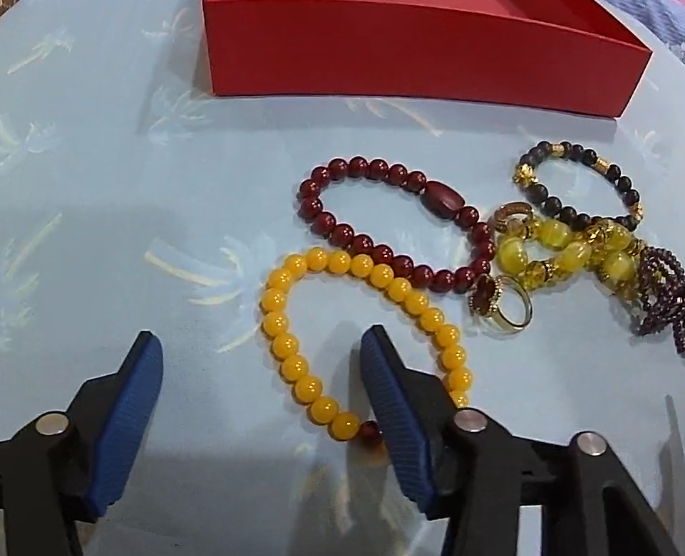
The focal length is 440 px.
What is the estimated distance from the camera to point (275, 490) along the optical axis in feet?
0.349

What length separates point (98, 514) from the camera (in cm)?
6.0

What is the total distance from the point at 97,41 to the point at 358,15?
0.534ft

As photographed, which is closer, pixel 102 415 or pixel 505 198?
pixel 102 415

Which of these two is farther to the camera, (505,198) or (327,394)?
(505,198)

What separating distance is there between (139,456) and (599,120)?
0.275m

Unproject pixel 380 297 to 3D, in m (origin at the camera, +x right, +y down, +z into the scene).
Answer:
(0.012, 0.006, 0.141)

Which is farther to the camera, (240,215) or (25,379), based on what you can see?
(240,215)

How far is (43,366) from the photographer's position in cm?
10.9

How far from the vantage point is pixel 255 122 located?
0.176m

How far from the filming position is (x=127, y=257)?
0.134m

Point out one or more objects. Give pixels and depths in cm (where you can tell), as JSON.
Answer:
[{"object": "dark red bracelet", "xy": [390, 224]}, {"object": "red box", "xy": [400, 60], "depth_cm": 17.6}, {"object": "yellow bracelet", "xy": [349, 330]}]

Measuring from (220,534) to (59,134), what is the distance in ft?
0.569

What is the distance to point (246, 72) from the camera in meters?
0.171

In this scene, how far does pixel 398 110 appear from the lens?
0.191m

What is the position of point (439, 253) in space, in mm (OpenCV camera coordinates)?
(35, -8, 153)

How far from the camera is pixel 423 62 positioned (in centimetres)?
17.8
